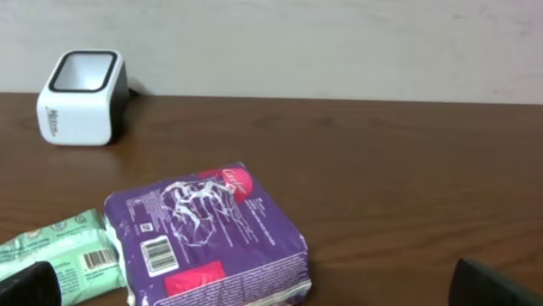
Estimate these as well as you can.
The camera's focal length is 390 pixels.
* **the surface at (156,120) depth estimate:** 52.7cm
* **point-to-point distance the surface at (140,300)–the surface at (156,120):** 34.6cm
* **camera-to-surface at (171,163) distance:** 43.7cm
